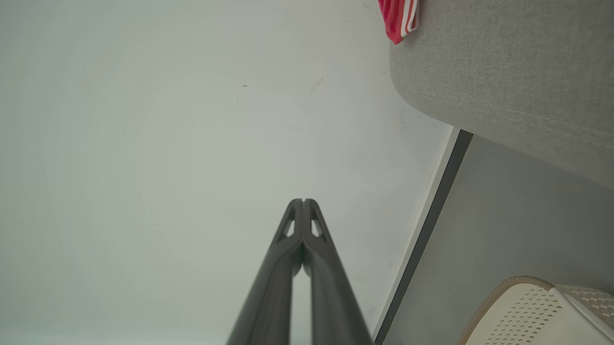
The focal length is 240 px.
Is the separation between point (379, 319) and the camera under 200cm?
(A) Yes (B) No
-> (A)
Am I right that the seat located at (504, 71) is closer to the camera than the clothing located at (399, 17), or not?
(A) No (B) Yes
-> (B)
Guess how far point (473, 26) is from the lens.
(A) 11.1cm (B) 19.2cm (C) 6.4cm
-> (B)
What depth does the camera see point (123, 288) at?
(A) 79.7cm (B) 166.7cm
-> (A)
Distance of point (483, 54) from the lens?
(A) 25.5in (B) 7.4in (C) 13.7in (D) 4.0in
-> (B)
